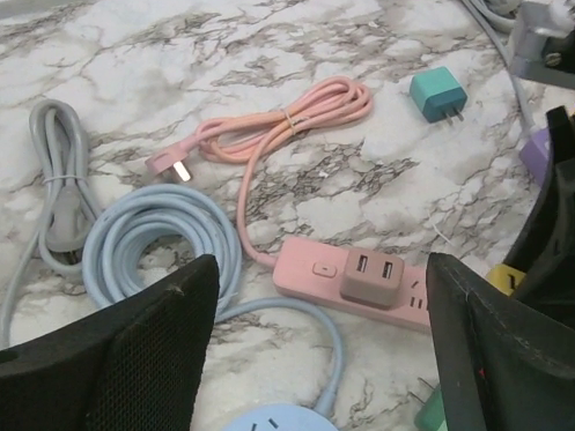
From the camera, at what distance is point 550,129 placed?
0.240m

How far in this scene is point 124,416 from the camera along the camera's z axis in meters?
0.087

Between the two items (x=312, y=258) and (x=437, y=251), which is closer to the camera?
(x=312, y=258)

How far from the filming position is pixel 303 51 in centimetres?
53.2

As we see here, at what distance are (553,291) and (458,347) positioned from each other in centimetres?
16.9

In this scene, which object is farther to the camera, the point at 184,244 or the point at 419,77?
the point at 419,77

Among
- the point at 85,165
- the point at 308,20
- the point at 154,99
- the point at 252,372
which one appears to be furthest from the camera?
the point at 308,20

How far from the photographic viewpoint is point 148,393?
0.321ft

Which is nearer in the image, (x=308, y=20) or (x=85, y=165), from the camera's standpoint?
(x=85, y=165)

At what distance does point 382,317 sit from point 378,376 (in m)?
0.045

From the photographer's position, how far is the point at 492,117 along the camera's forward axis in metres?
0.489

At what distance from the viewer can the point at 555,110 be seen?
0.241 metres

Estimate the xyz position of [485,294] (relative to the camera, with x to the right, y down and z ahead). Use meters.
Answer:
(0.043, 0.017, 0.104)

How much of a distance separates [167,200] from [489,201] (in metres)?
0.283

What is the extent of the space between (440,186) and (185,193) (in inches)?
8.94

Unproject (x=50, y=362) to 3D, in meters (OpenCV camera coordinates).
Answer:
(-0.033, 0.021, 0.075)

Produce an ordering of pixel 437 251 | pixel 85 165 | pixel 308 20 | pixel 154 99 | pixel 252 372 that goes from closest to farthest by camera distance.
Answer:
pixel 252 372, pixel 437 251, pixel 85 165, pixel 154 99, pixel 308 20

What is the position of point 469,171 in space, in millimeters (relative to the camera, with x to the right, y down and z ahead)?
(174, -42, 461)

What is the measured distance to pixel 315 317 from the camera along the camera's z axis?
0.394 m

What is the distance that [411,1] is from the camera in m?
0.564

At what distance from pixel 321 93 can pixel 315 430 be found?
30.2 centimetres

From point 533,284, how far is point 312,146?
272 mm

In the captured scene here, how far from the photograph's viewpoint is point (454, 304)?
0.361 feet
